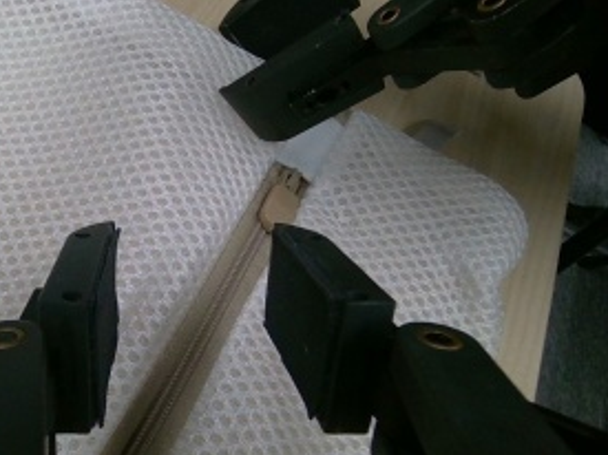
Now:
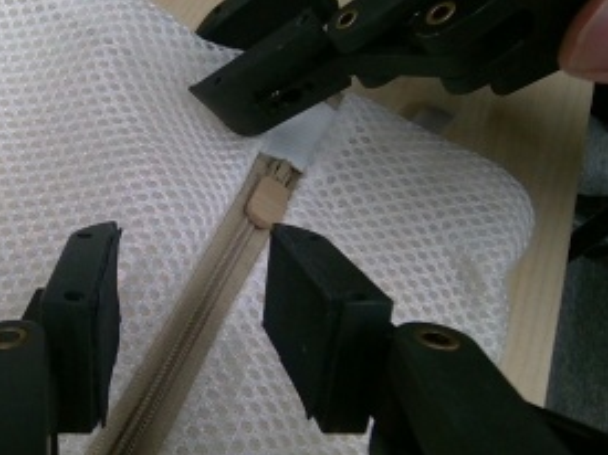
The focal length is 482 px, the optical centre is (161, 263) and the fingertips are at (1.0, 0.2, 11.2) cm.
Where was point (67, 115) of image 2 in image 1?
[90, 118]
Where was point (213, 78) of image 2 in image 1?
[246, 78]
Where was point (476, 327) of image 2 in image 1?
[472, 331]
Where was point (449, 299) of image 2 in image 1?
[447, 304]
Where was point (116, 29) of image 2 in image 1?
[138, 36]
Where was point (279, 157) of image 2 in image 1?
[291, 167]
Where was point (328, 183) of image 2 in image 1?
[335, 194]
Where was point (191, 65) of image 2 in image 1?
[218, 68]
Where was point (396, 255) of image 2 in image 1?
[398, 261]
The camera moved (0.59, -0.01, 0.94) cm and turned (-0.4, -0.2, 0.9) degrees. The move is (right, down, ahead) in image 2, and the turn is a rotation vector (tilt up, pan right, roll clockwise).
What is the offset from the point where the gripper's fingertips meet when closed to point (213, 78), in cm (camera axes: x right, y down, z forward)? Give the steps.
Same point in image 1: (246, 78)
Lens distortion: too large to triangulate
Estimated depth ≈ 13.6 cm
Right of the camera = (x − centre x) × depth / focal length = (213 − 161) × 13.6 / 482 = 1.5 cm
Down from the camera = (y − centre y) × depth / focal length = (78 − 263) × 13.6 / 482 = -5.2 cm
Offset = (right, down, depth) − fingertips = (1.5, -5.2, 13.6) − (1.0, 0.2, 11.2) = (0.5, -5.4, 2.4) cm
Between the fingers? no
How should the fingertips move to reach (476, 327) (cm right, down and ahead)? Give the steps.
Same point in image 1: (472, 331)
Lens distortion: small
Corrected for the turn = (472, 331) rotated by (0.4, 0.2, -0.9) degrees = (475, 323)
Parallax in y = 323 − 327 = -4 px, too small to triangulate
Estimated depth ≈ 13.4 cm
Right of the camera = (x − centre x) × depth / focal length = (476 − 161) × 13.4 / 482 = 8.8 cm
Down from the camera = (y − centre y) × depth / focal length = (327 − 263) × 13.4 / 482 = 1.8 cm
Offset = (right, down, depth) − fingertips = (8.8, 1.8, 13.4) − (1.0, 0.2, 11.2) = (7.8, 1.6, 2.2) cm
Between the fingers? no
